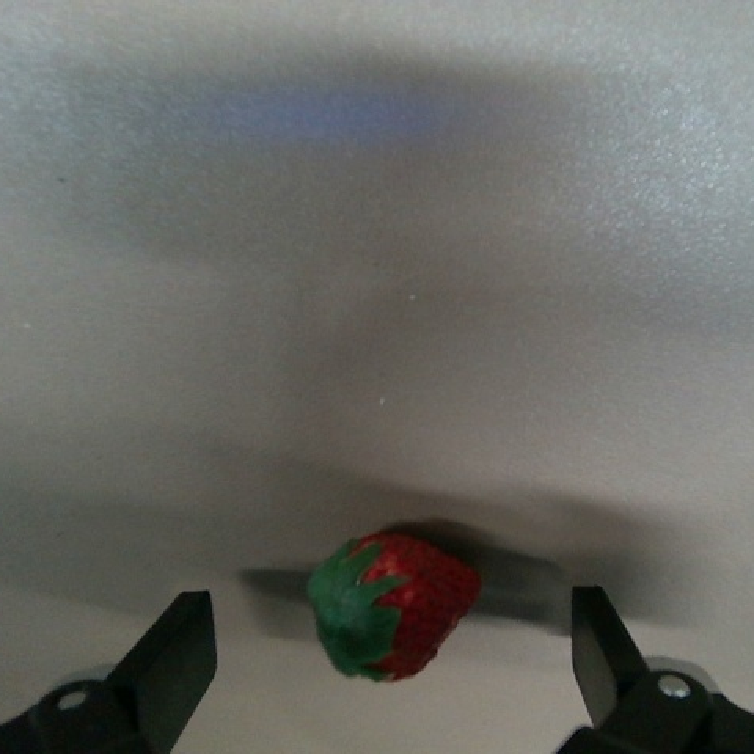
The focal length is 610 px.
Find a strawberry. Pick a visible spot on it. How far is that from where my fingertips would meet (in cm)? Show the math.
Where the fingertips would meet: pixel (394, 600), depth: about 16.4 cm
Strawberry: pixel (390, 596), depth: about 12.8 cm
Forward = object depth - fingertip depth = 12.8 - 16.4 = -3.6 cm
Right of the fingertips: about 0.1 cm
Down from the fingertips: about -1.4 cm
Total distance = sqrt(forward^2 + right^2 + down^2) = sqrt((-3.6)^2 + 0.1^2 + (-1.4)^2) = 3.9 cm
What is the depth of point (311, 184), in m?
0.111
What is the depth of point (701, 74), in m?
0.103
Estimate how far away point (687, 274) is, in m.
0.114
